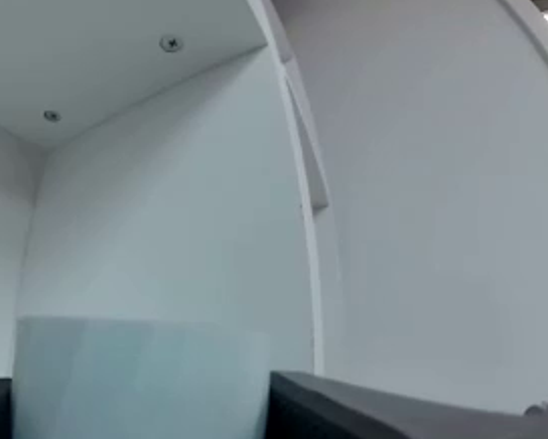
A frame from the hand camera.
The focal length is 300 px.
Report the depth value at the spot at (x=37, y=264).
19.6 cm
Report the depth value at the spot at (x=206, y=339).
7.7 cm
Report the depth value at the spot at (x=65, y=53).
15.6 cm
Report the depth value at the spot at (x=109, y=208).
19.0 cm
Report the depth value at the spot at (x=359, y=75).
96.6 cm
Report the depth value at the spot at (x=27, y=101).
17.9 cm
